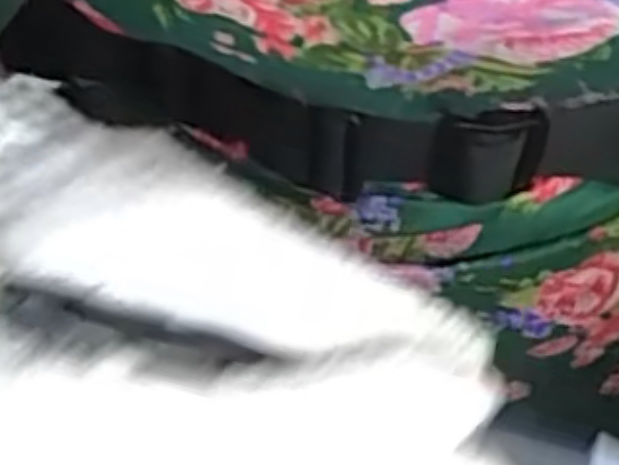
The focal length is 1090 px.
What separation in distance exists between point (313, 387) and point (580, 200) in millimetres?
184

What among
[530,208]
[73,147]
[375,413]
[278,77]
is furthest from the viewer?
[530,208]

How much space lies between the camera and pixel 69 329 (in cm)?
19.8

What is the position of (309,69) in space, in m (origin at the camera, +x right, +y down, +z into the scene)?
(0.000, -0.038, 0.260)

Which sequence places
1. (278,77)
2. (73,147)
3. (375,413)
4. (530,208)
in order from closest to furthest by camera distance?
(375,413) < (73,147) < (278,77) < (530,208)

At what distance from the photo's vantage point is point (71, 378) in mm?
190

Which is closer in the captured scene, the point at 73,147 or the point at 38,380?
the point at 38,380

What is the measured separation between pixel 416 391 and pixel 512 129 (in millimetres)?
141

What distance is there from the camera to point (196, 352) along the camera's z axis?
0.654 ft

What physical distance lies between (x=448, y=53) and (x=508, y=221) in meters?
0.109

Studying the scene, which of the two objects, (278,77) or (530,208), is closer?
(278,77)

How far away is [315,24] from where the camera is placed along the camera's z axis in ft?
0.792

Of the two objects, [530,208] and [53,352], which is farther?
[530,208]

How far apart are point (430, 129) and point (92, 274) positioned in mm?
136

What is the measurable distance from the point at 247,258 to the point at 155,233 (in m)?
0.019

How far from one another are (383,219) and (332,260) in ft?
0.444

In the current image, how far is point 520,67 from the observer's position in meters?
0.253

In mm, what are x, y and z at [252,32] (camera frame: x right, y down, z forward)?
(-13, -45, 252)

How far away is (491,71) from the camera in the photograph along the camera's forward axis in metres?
0.260

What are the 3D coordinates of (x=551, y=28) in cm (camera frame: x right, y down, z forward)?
(5.0, -4.2, 22.8)

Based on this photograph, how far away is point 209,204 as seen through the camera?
21.2cm

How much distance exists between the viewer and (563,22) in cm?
22.5

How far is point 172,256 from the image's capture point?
0.209 metres
